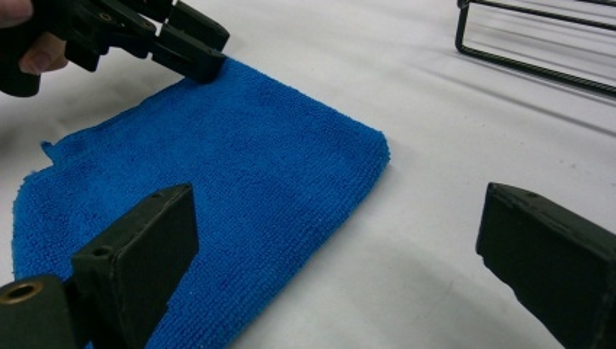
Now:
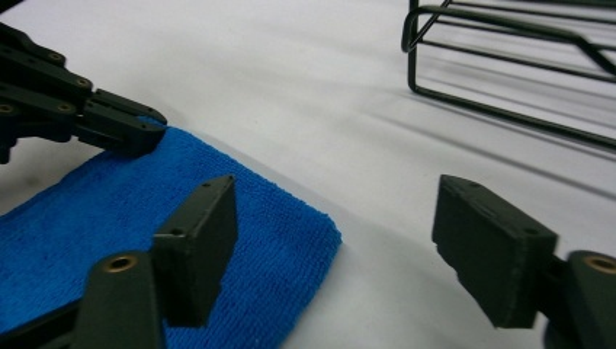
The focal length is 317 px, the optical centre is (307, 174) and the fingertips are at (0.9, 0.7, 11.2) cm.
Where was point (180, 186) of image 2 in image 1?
[248, 111]
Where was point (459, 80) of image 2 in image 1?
[504, 44]
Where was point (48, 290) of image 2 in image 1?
[138, 181]
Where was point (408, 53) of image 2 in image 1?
[462, 9]
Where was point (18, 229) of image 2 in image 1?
[106, 137]
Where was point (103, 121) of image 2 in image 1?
[177, 42]
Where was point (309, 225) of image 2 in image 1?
[366, 138]
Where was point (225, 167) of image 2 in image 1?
[291, 96]
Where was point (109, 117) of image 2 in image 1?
[182, 38]
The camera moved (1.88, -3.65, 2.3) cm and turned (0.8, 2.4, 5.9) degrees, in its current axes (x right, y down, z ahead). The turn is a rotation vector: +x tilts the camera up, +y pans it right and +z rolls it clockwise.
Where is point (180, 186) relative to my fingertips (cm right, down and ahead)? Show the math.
Match in image 1: (248, 111)
Lens distortion: small
Without the rotation = (248, 111) rotated by (-0.8, -2.4, -5.9) degrees = (228, 122)
Disparity in y = 122 - 186 = -64 px
Pixels from centre = 122 - 174 = -52 px
Depth = (focal length * move down - pixels from centre * move ahead) / disparity = (317 * (-3.65) - (-52) * 2.3) / (-64) = (-1157.05 - (-119.6)) / (-64) = -1037.45 / (-64) = 16.2 cm
Right of the camera = (x - centre x) * depth / focal length = (180 - 307) * 16.2 / 317 = -6.5 cm
Down from the camera = (y - centre y) * depth / focal length = (186 - 174) * 16.2 / 317 = 0.6 cm
From the fingertips = (right, down, depth) - fingertips = (-6.5, 0.6, 16.2) - (0.9, 0.7, 11.2) = (-7.4, -0.1, 5.0) cm
Between the fingers? no
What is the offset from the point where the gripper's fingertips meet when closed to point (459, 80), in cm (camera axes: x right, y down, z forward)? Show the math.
Match in image 1: (504, 44)
Lens distortion: small
Without the rotation = (504, 44) rotated by (-0.8, -2.4, -5.9) degrees = (471, 34)
Disparity in y = 34 - 80 = -46 px
Pixels from centre = 34 - 174 = -140 px
Depth = (focal length * move down - pixels from centre * move ahead) / disparity = (317 * (-3.65) - (-140) * 2.3) / (-46) = (-1157.05 - (-322)) / (-46) = -835.05 / (-46) = 18.2 cm
Right of the camera = (x - centre x) * depth / focal length = (459 - 307) * 18.2 / 317 = 8.7 cm
Down from the camera = (y - centre y) * depth / focal length = (80 - 174) * 18.2 / 317 = -5.4 cm
From the fingertips = (right, down, depth) - fingertips = (8.7, -5.4, 18.2) - (0.9, 0.7, 11.2) = (7.8, -6.1, 7.0) cm
Between the fingers? no
